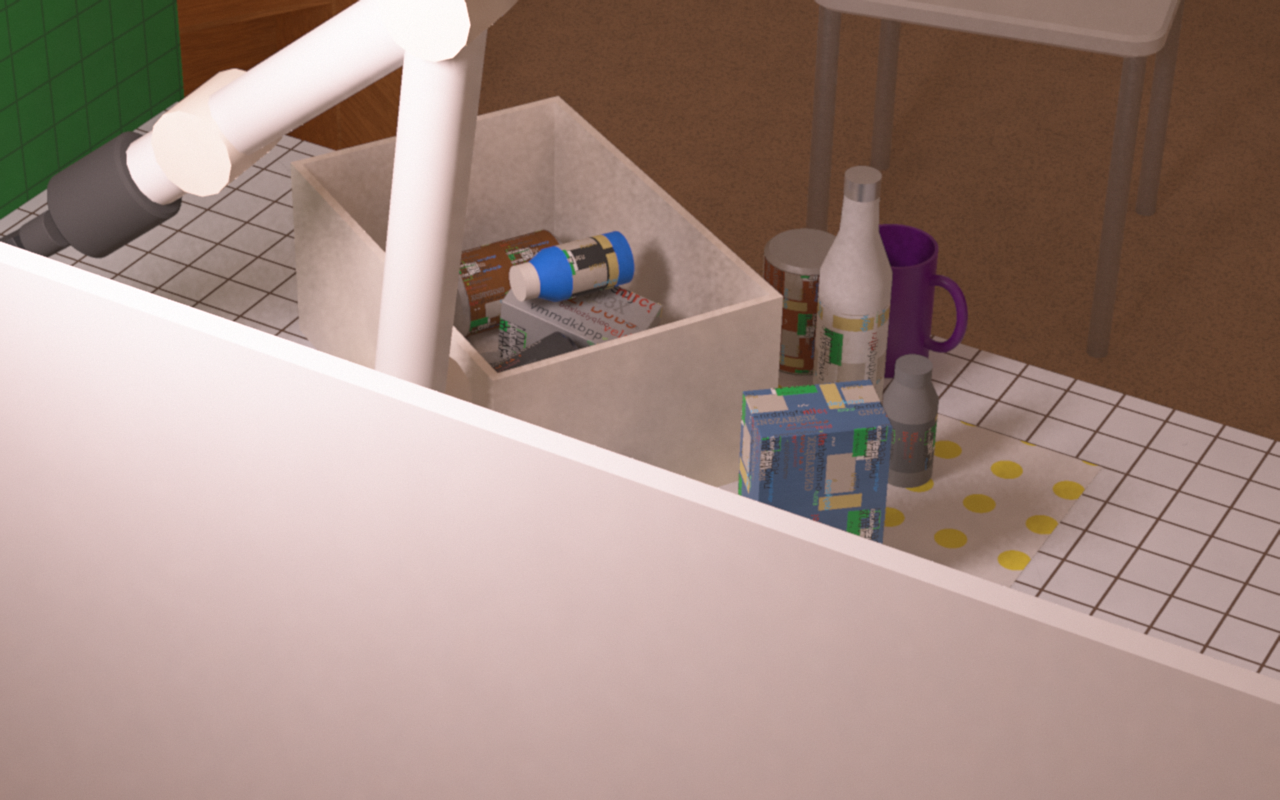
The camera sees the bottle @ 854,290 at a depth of 2.4 metres.
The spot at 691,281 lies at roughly 2.4 metres from the camera.
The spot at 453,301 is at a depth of 2.1 metres.
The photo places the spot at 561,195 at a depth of 2.6 metres.
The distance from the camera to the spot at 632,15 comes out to 4.5 metres.
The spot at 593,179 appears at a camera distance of 2.5 metres.
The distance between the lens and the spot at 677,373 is 2.3 metres.
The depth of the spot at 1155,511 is 2.4 metres.
